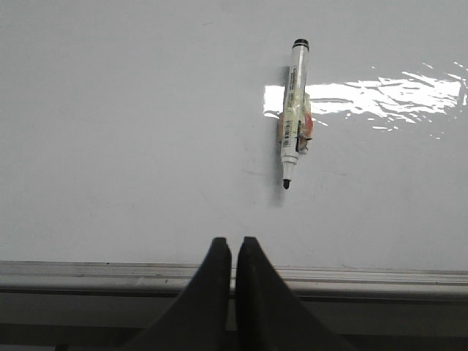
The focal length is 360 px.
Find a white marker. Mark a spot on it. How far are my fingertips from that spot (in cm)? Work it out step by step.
Where the fingertips would meet: at (233, 263), depth: about 11.6 cm
White marker: at (293, 109), depth: about 30.3 cm
Forward = object depth - fingertip depth = 30.3 - 11.6 = 18.7 cm
Right of the fingertips: about 5.0 cm
Down from the fingertips: about -7.6 cm
Straight-line distance = sqrt(forward^2 + right^2 + down^2) = sqrt(18.7^2 + 5.0^2 + (-7.6)^2) = 20.8 cm
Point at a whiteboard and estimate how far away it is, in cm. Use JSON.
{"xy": [140, 106], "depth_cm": 33.5}
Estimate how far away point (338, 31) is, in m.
0.36
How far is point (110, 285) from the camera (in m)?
0.28
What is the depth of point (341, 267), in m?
0.29
